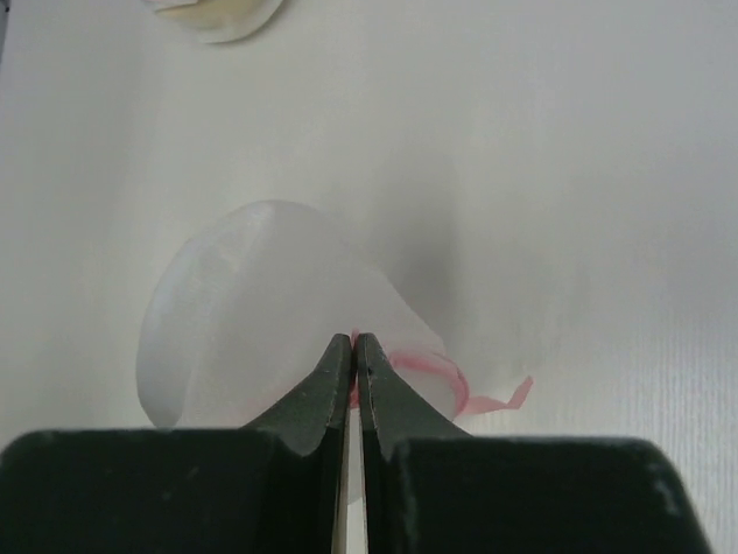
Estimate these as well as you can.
camera to pixel 86,289 distance pls
=> 503mm
Is pixel 455,212 or is pixel 213,343 the farther one from the camera?
=> pixel 455,212
Can you tell me which is farther away, pixel 268,27 or pixel 559,138?
=> pixel 268,27
Now find how far pixel 455,212 is from pixel 559,138.
=> 93mm
Pixel 163,46 is how far from the camera?
=> 510mm
